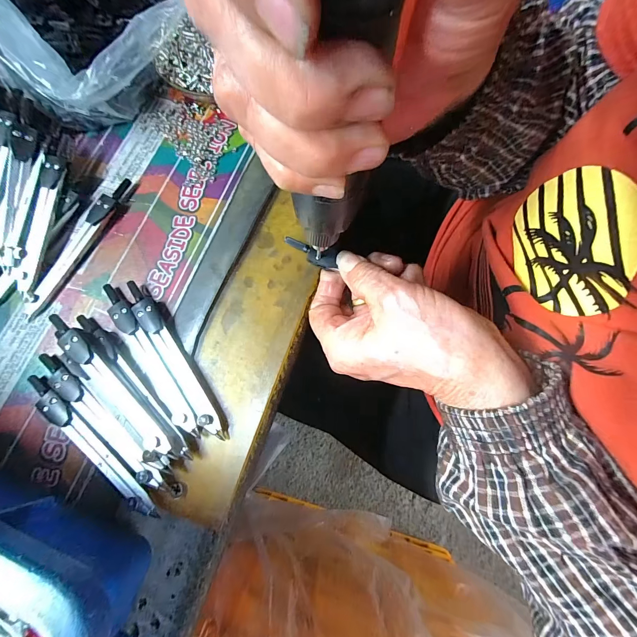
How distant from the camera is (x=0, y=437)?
0.19 metres

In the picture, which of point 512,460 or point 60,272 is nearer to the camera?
point 512,460

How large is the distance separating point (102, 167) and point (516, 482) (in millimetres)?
329

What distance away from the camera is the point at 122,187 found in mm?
226

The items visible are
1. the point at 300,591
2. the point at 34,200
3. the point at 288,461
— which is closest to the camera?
the point at 34,200

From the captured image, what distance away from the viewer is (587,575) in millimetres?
148

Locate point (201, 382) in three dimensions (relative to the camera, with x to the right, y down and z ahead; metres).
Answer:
(-0.071, 0.039, 0.191)

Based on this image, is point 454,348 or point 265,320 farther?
point 265,320

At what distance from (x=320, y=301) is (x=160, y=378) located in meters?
0.11

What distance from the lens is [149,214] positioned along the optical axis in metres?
0.23

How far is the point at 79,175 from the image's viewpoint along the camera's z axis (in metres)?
0.24

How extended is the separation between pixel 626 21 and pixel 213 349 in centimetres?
29.7

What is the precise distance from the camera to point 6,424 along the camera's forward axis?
0.632 ft

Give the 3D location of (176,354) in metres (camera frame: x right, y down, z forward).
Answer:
(-0.088, 0.022, 0.194)

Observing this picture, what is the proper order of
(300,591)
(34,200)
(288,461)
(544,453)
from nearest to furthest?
(544,453)
(34,200)
(300,591)
(288,461)

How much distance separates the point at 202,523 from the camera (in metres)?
0.17

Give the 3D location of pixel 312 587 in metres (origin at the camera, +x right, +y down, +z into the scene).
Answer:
(-0.007, 0.352, 0.411)

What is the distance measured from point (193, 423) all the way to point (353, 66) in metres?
0.18

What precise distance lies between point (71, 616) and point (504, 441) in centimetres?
17.5

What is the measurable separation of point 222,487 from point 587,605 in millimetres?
183

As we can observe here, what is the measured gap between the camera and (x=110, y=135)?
24.5cm

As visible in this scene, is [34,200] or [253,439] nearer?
[253,439]

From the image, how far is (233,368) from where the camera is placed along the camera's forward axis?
19.5cm
